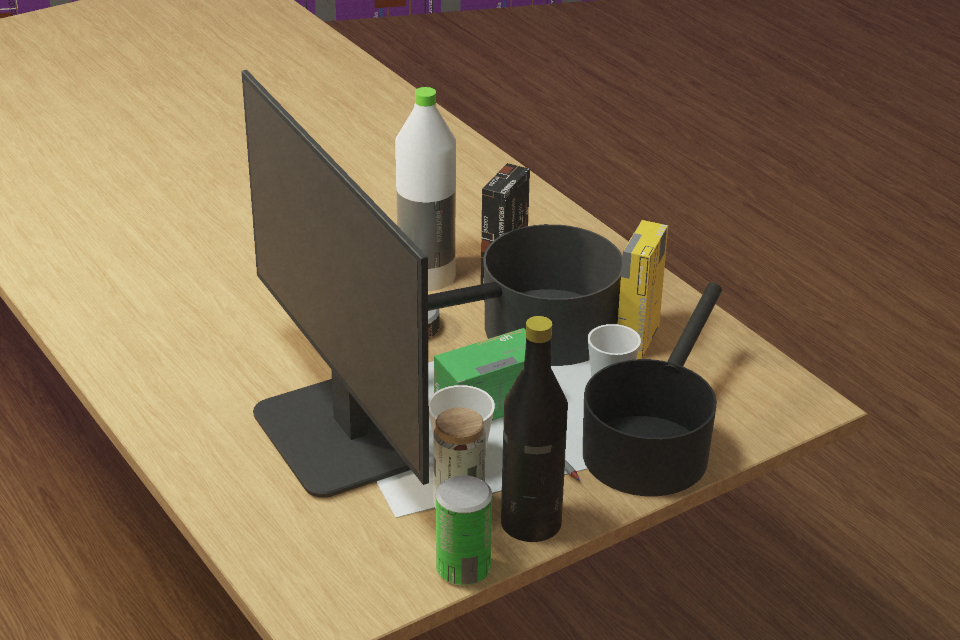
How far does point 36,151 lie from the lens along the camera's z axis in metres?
2.833

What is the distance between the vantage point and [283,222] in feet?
7.055

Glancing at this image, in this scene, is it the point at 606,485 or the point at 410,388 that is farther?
the point at 606,485

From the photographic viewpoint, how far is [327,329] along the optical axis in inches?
82.98

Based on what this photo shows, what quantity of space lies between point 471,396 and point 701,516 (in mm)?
1013

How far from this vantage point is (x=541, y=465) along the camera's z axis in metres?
1.965

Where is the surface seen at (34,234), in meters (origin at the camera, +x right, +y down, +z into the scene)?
(-0.704, -0.135, 2.610)

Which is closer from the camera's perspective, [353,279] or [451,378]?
[353,279]

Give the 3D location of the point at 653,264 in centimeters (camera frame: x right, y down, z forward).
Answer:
(24.0, -7.7, 228.7)

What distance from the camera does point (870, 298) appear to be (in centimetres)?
362.9

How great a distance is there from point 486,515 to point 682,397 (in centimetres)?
40.1

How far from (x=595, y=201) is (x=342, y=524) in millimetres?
2030

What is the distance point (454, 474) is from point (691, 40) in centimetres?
294.4

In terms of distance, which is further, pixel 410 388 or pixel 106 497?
pixel 106 497

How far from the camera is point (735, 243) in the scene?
3811 mm

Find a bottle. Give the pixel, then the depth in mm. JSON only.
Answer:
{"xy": [428, 187], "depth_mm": 2389}

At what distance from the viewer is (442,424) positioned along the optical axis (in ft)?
6.568

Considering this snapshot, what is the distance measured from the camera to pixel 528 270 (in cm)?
246.3

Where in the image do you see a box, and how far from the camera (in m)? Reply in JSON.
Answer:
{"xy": [643, 281], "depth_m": 2.280}
